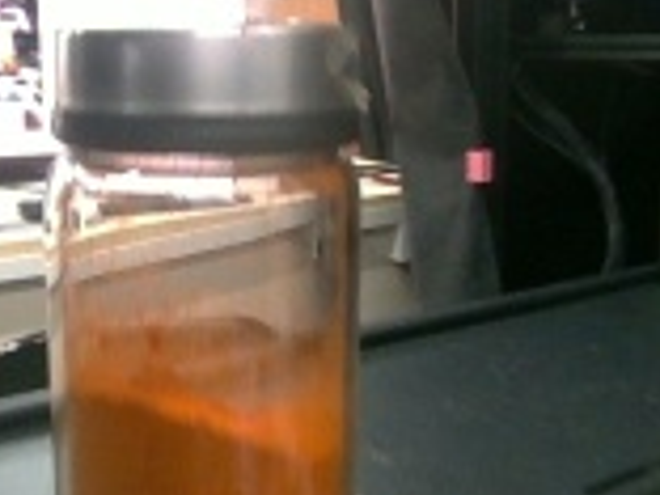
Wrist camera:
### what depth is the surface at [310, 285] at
I'd say 17.2 cm.

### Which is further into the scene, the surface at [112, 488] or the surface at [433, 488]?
The surface at [433, 488] is further away.

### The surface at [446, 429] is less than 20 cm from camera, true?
No

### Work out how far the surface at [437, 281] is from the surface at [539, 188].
The distance is about 24.4 cm.

